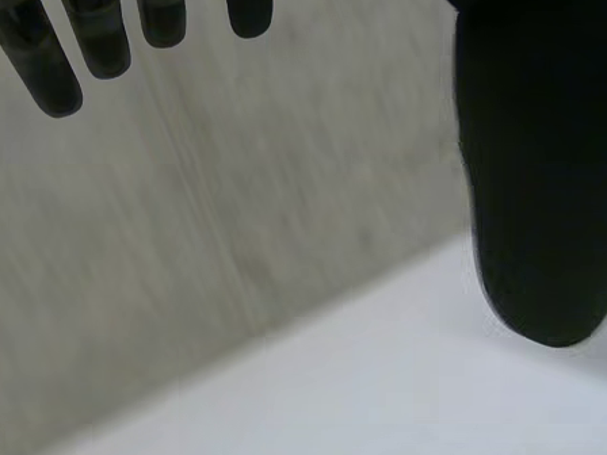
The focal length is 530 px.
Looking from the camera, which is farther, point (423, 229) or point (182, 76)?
point (423, 229)

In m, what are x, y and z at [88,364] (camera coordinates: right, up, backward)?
(-0.264, -0.169, -0.634)

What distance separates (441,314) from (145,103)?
1.484 ft

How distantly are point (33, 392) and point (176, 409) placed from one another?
0.17 m

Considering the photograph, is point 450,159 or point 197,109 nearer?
point 197,109

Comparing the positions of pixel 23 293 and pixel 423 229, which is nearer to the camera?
pixel 23 293

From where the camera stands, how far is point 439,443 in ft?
1.51

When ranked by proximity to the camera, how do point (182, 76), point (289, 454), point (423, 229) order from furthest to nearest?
1. point (423, 229)
2. point (182, 76)
3. point (289, 454)

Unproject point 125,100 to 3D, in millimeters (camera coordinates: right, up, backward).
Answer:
(-219, 156, -640)

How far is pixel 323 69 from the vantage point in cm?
76.1

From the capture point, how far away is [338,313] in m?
0.76

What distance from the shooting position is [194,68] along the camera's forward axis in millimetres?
677

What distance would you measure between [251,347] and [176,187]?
0.24 m

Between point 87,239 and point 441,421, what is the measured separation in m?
0.44

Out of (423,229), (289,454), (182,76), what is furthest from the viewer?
(423,229)

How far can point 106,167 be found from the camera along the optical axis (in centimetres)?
63.3

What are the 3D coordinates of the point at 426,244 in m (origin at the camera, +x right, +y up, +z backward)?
(0.193, -0.027, -0.861)

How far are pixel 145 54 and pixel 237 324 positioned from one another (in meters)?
0.37

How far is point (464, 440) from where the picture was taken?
0.46m

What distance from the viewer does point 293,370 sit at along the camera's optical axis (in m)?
0.65

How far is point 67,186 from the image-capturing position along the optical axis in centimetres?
61.4

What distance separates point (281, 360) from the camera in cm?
67.5

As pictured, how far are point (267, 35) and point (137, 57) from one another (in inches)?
7.10
